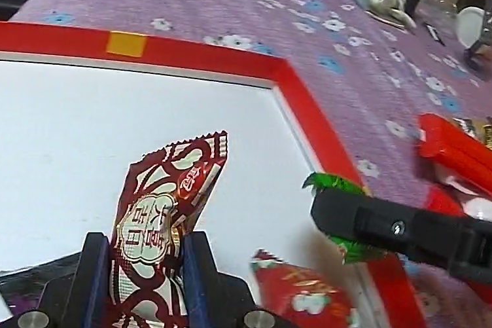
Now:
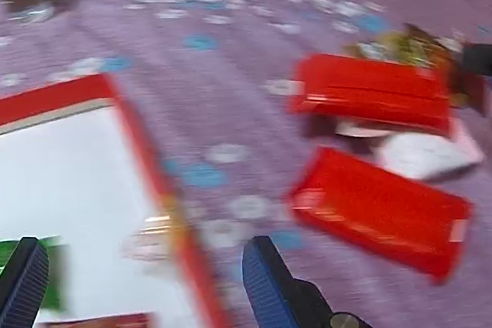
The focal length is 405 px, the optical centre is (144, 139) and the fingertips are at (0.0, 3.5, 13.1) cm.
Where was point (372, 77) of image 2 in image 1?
[475, 149]
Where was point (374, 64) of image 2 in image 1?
[473, 140]
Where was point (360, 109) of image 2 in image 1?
[466, 169]
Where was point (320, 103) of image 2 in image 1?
[443, 155]
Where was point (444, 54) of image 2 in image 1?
out of view
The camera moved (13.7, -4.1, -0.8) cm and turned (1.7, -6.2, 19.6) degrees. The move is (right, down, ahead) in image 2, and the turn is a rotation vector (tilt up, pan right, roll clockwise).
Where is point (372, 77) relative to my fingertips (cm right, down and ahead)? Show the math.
Same point in image 1: (475, 149)
Lens distortion: too large to triangulate
Depth by eye ~ 23.0 cm
Right of the camera ~ 14.8 cm
Down from the camera ~ -4.0 cm
Offset = (right, down, depth) - fingertips = (14.8, -4.0, 23.0) - (0.0, 3.5, 13.1) = (14.8, -7.5, 9.9) cm
Between the fingers? no
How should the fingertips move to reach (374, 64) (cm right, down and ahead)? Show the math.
Same point in image 1: (473, 140)
Lens distortion: too large to triangulate
Depth by eye ~ 23.9 cm
Right of the camera ~ 15.6 cm
Down from the camera ~ -5.1 cm
Offset = (right, down, depth) - fingertips = (15.6, -5.1, 23.9) - (0.0, 3.5, 13.1) = (15.6, -8.6, 10.8) cm
Between the fingers? no
